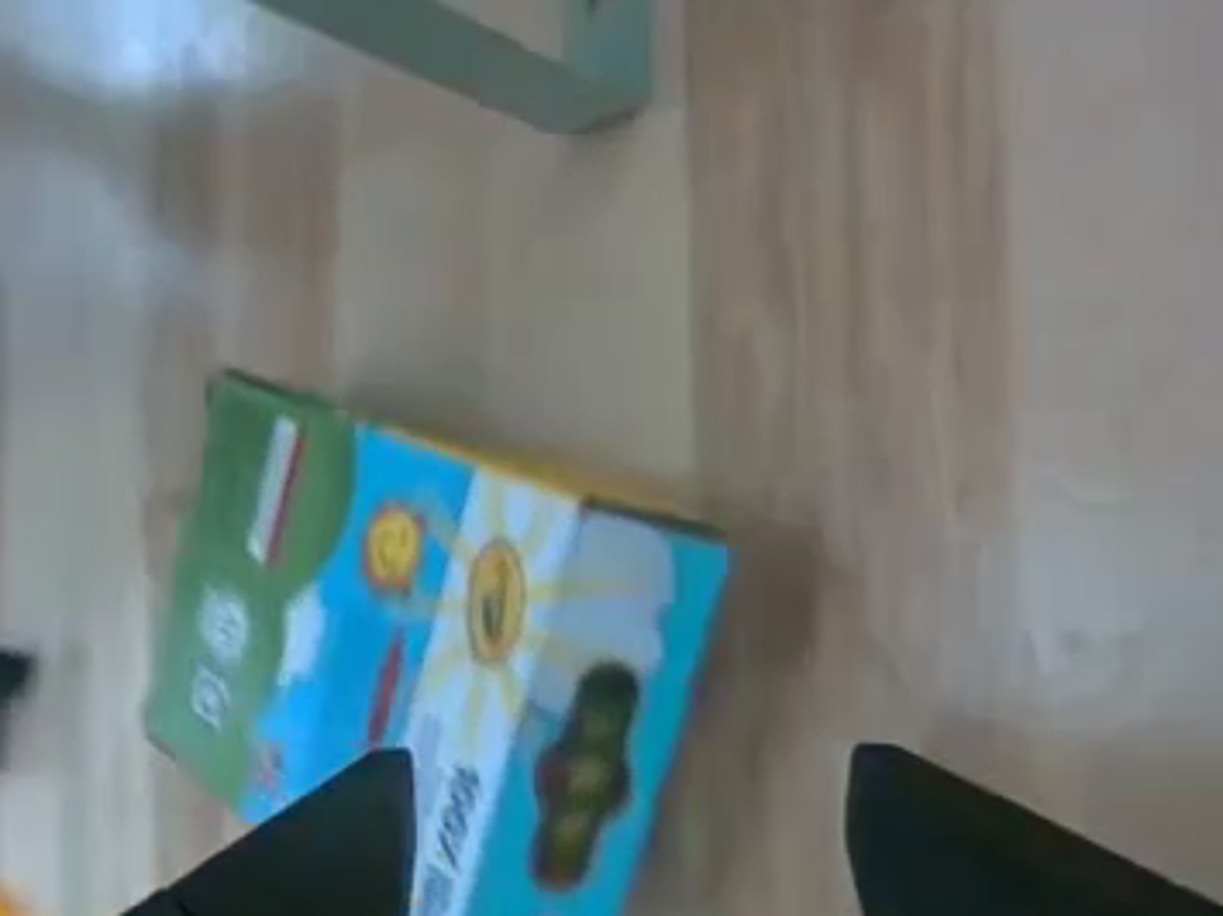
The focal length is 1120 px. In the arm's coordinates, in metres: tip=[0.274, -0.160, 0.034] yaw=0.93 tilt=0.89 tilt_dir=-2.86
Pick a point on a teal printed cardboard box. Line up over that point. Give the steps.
Teal printed cardboard box: pixel (439, 607)
Where the gripper would land: (879, 784)
Gap right in the picture: about -0.050 m
Gap up in the picture: about 0.025 m
Picture right, in the arm's axes = (cos(yaw), sin(yaw)) = (cos(0.93), sin(0.93)) = (0.598, 0.802)
Picture up, in the arm's axes = (-sin(yaw), cos(yaw)) = (-0.802, 0.598)
Move = gap right * picture right + gap up * picture up = -0.050 * (0.598, 0.802) + 0.025 * (-0.802, 0.598) = (-0.050, -0.025) m
Target = tip + move = (0.274, -0.160) + (-0.050, -0.025) = (0.224, -0.185) m
Distance to move = sqrt((-0.050)^2 + (-0.025)^2) = 0.056 m
Lined up to begin with (within 0.02 m)? 0.056 >= 0.02, so no
